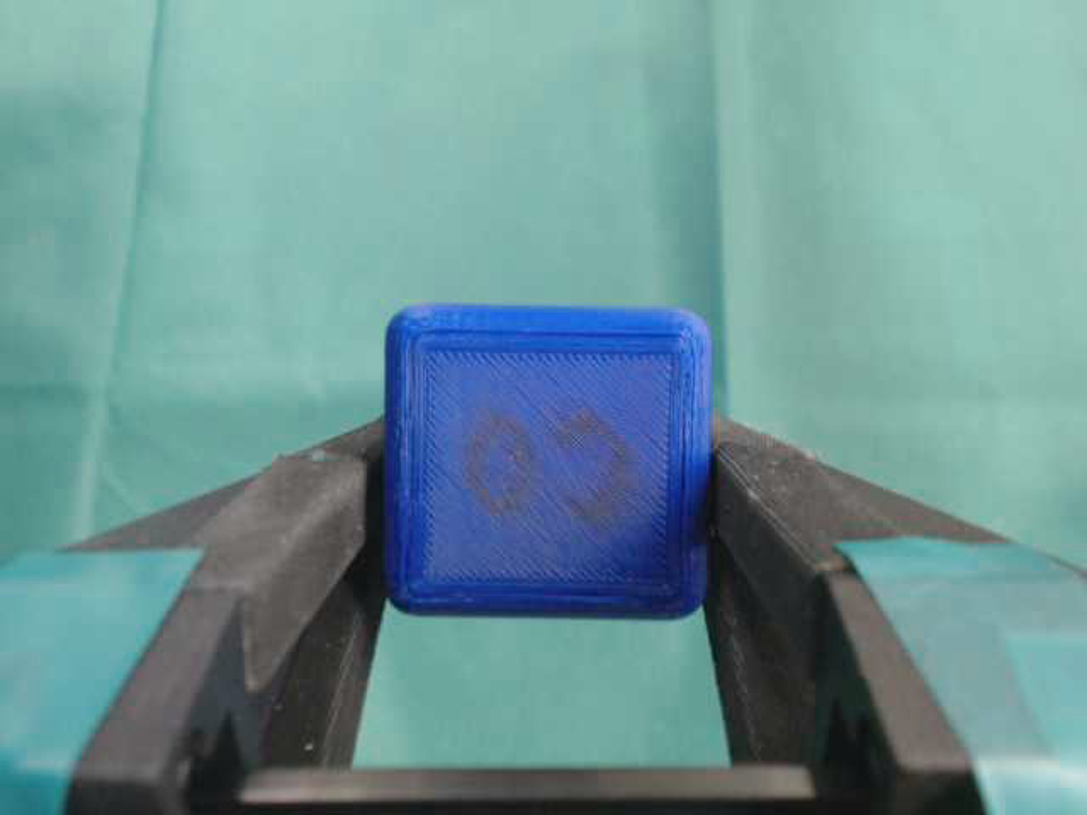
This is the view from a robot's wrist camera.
What's the distance from my viewpoint to the blue block @ (549, 428)?
A. 0.040 meters B. 0.075 meters C. 0.021 meters D. 0.141 meters
D.
What does the blue block @ (549, 428) measure across?
A. 0.042 meters B. 0.065 meters
A.
